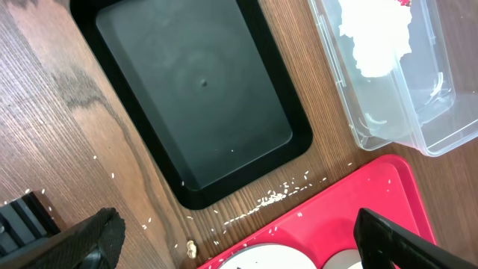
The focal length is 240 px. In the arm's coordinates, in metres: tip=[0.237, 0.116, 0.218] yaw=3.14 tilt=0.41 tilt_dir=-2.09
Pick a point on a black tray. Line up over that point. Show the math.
Black tray: pixel (195, 89)
Spot straight below the gripper: (201, 142)
Error right in the image: about -0.008 m
Error up in the image: about 0.069 m
Image right, in the arm's axes = (cos(yaw), sin(yaw)) = (cos(3.14), sin(3.14)) = (-1.000, 0.002)
Image up, in the arm's axes = (-sin(yaw), cos(yaw)) = (-0.002, -1.000)
Move = error right * image right + error up * image up = -0.008 * (-1.000, 0.002) + 0.069 * (-0.002, -1.000) = (0.008, -0.069) m
Goal = tip + move = (0.237, 0.116) + (0.008, -0.069) = (0.245, 0.047) m
Distance to move = sqrt(0.008^2 + (-0.069)^2) = 0.069 m
Lined up already (within 0.02 m)? 0.069 >= 0.02, so no
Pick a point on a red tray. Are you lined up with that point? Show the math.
Red tray: pixel (358, 202)
Spot straight below the gripper: (201, 142)
Error right in the image: about 0.247 m
Error up in the image: about -0.100 m
Image right, in the arm's axes = (cos(yaw), sin(yaw)) = (cos(3.14), sin(3.14)) = (-1.000, 0.002)
Image up, in the arm's axes = (-sin(yaw), cos(yaw)) = (-0.002, -1.000)
Move = error right * image right + error up * image up = 0.247 * (-1.000, 0.002) + (-0.100) * (-0.002, -1.000) = (-0.247, 0.100) m
Goal = tip + move = (0.237, 0.116) + (-0.247, 0.100) = (-0.010, 0.216) m
Distance to move = sqrt((-0.247)^2 + 0.100^2) = 0.266 m
Lined up (within 0.02 m)? 0.266 >= 0.02, so no
